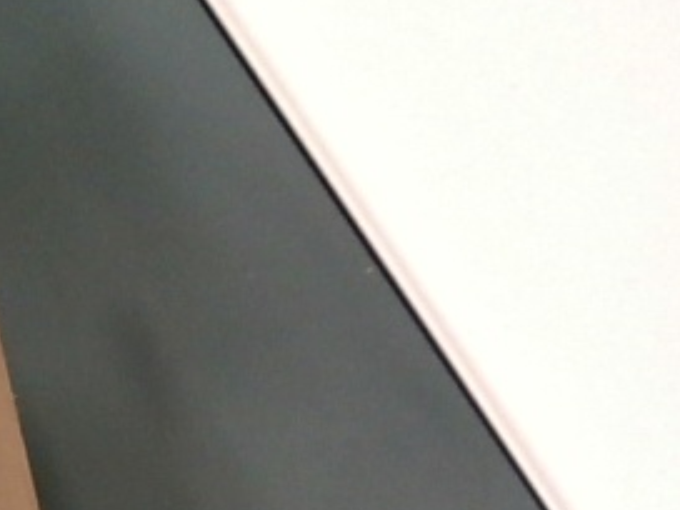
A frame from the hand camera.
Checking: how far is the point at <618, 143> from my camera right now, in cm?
~36.5 centimeters
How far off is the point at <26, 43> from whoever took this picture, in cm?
~39.7 centimeters
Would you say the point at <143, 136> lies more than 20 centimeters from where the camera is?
Yep
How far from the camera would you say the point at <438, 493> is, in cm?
~37.1 centimeters
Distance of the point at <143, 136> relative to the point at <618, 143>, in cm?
~18.3 centimeters
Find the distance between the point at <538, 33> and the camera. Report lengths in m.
~0.370 meters
